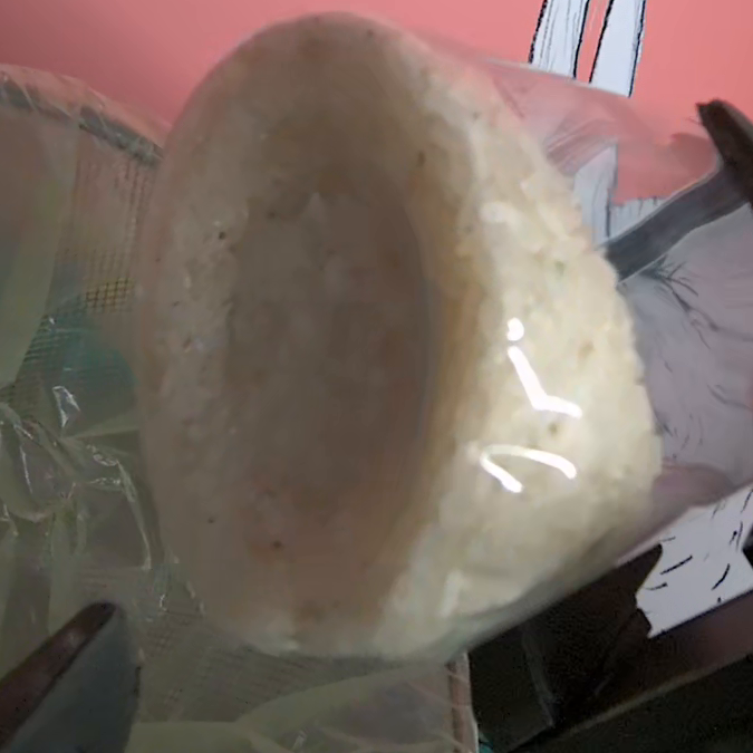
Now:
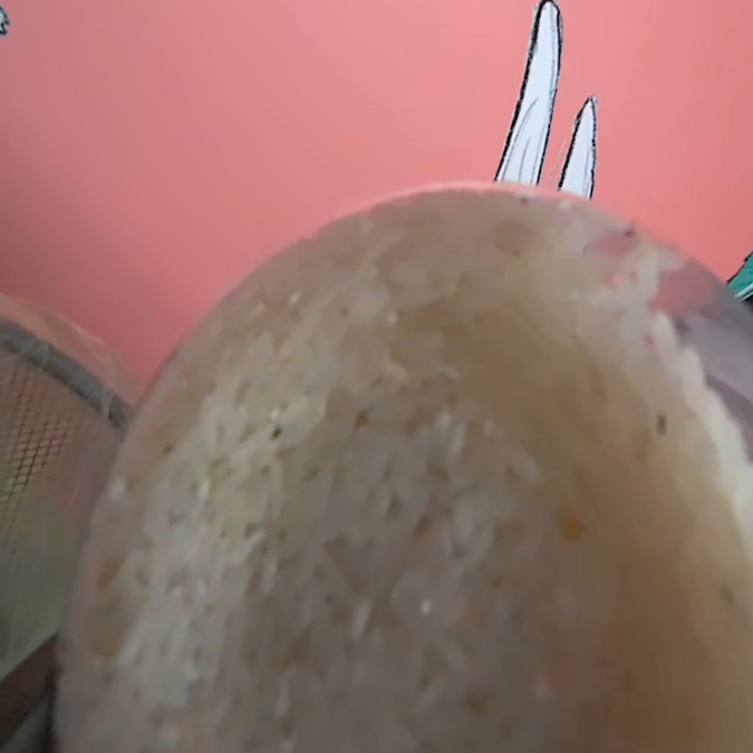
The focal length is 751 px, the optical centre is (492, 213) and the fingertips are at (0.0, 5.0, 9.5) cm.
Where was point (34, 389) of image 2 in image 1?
[144, 183]
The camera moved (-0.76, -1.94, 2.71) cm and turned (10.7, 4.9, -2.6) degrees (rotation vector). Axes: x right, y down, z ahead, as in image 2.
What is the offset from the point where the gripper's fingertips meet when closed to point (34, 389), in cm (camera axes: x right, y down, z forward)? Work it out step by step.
Same point in image 1: (144, 183)
Lens distortion: small, but non-square pixels can throw off triangulation
Depth ≈ 24.1 cm
Right of the camera ≈ -14.7 cm
Down from the camera ≈ 5.3 cm
From the fingertips = (right, down, depth) − fingertips = (-14.7, 5.3, 24.1) − (0.0, 5.0, 9.5) = (-14.7, 0.3, 14.6) cm
Between the fingers? no
